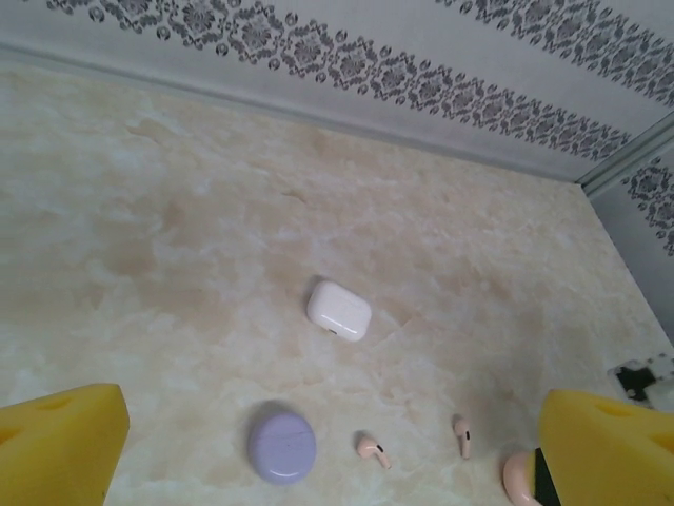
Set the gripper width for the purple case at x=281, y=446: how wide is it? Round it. about 0.05 m
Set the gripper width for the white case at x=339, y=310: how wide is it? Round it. about 0.04 m
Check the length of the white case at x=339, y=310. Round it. about 0.06 m
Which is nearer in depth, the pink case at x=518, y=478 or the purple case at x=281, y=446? the purple case
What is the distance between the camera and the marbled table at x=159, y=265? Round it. about 0.34 m
